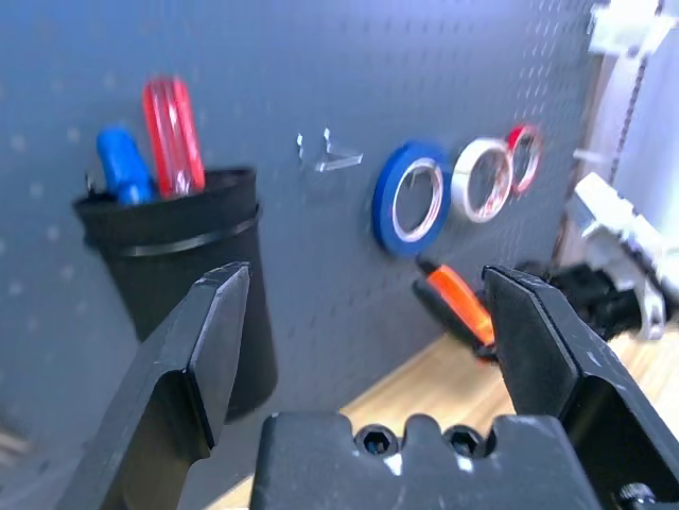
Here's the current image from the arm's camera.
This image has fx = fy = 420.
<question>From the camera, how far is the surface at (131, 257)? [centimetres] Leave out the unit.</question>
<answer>17.1</answer>
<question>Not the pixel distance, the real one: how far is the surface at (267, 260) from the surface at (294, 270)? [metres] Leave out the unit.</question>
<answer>0.030</answer>
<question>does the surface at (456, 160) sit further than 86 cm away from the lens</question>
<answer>No</answer>
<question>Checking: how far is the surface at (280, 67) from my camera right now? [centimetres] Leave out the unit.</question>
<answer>28.8</answer>
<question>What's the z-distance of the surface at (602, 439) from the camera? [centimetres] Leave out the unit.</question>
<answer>7.6</answer>
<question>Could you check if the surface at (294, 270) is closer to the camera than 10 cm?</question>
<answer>No</answer>
